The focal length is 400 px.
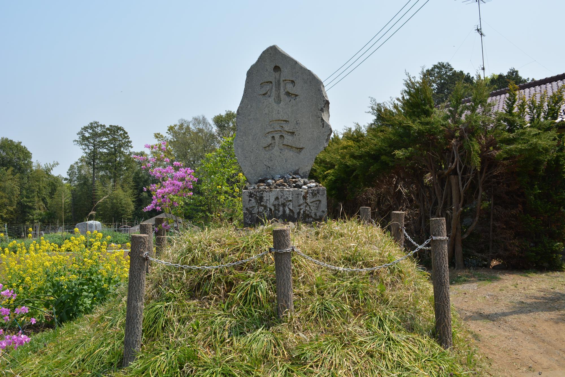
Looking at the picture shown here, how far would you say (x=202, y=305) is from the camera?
3883 millimetres

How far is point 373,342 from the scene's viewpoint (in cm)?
353

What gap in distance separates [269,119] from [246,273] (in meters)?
2.83

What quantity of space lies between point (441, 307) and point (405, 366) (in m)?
0.82

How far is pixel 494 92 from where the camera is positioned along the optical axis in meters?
16.8

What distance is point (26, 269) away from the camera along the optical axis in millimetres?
6082

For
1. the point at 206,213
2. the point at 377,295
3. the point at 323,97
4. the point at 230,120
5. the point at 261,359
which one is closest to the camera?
the point at 261,359

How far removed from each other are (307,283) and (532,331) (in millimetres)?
2956

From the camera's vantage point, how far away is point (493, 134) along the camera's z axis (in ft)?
23.9

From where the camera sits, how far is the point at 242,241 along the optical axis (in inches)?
172

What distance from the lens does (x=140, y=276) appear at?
3555mm

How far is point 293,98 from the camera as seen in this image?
605 centimetres

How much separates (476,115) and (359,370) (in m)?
5.49

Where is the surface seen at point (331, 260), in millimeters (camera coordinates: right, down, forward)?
(543, 797, 4402)

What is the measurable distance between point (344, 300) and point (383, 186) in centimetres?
596

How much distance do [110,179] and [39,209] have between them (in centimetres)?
717

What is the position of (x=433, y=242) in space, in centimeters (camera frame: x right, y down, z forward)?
(151, 54, 398)

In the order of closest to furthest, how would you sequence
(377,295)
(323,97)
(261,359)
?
(261,359) < (377,295) < (323,97)

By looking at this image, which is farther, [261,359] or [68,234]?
[68,234]

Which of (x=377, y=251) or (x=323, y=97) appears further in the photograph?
(x=323, y=97)

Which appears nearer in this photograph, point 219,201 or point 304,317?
point 304,317

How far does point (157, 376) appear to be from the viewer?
318cm

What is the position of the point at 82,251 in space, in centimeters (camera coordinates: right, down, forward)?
(-310, 98, 616)
